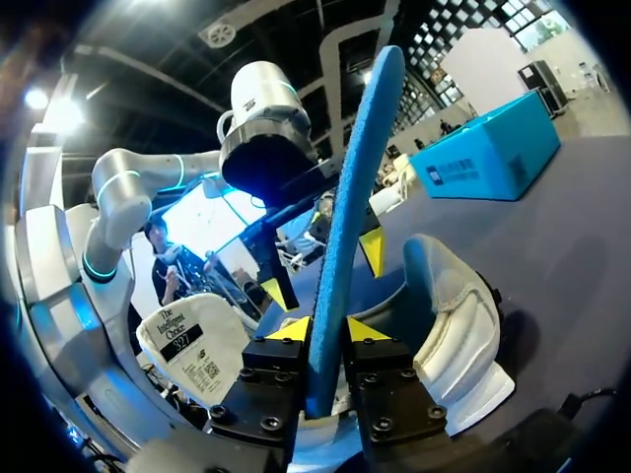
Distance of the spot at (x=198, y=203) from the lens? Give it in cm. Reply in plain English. 164.5 centimeters.
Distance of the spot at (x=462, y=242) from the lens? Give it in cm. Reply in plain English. 27.6 centimeters.
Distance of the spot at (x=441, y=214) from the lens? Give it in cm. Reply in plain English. 43.2 centimeters.
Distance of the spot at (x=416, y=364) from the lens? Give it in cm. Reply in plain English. 7.4 centimeters.
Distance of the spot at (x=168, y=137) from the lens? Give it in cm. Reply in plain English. 369.5 centimeters.
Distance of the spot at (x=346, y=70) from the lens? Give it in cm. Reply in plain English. 491.1 centimeters.
